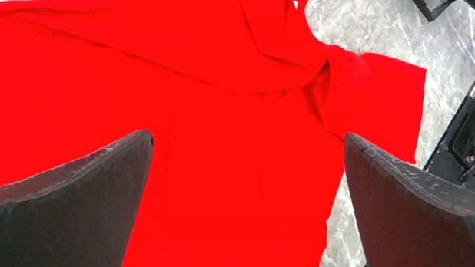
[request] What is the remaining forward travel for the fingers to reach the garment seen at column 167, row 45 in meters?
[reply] ~0.202 m.
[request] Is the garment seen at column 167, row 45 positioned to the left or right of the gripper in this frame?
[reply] Left.
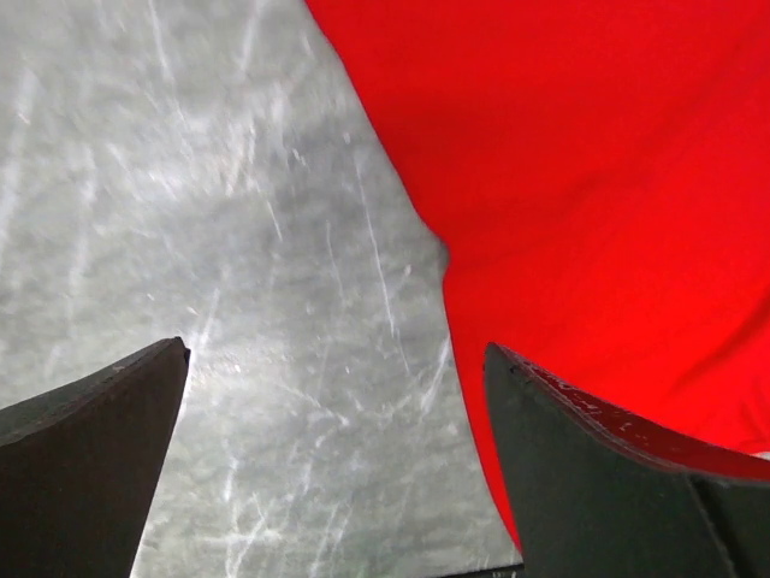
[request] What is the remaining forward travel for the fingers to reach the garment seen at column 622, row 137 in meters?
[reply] ~0.158 m.
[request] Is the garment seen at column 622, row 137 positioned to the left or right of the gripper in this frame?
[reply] Right.
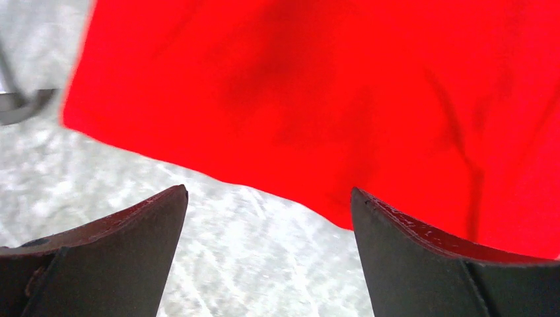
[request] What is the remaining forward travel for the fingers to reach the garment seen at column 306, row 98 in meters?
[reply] ~0.098 m.
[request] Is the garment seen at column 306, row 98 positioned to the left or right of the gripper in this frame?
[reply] Right.
